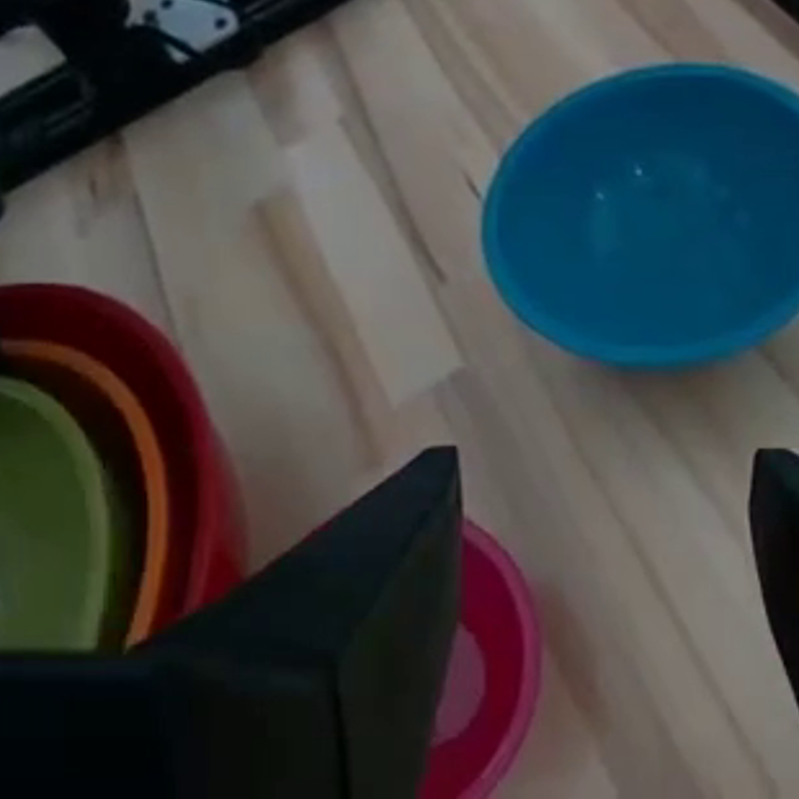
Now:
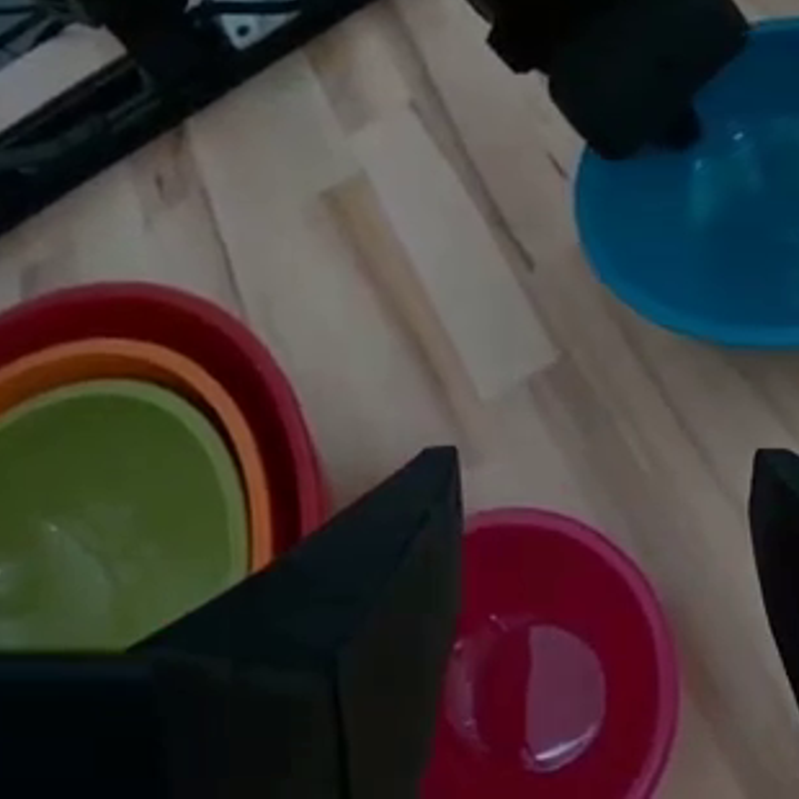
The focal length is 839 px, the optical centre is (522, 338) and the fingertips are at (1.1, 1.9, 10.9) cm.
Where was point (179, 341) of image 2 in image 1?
[92, 343]
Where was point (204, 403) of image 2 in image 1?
[108, 405]
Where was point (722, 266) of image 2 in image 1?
[619, 289]
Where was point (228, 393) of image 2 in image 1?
[135, 394]
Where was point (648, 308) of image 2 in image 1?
[548, 327]
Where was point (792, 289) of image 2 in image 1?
[679, 313]
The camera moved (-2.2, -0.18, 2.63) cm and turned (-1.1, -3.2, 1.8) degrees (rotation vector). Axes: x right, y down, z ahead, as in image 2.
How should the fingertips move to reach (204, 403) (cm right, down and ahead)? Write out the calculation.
Match in image 1: (108, 405)
Lens distortion: small, but the point shifts too little to triangulate reliably
Estimated depth ≈ 31.9 cm
Right of the camera = (x - centre x) × depth / focal length = (204 - 522) × 31.9 / 839 = -12.1 cm
Down from the camera = (y - centre y) × depth / focal length = (403 - 338) × 31.9 / 839 = 2.5 cm
From the fingertips = (right, down, depth) - fingertips = (-12.1, 2.5, 31.9) - (1.1, 1.9, 10.9) = (-13.2, 0.6, 21.0) cm
Between the fingers? no
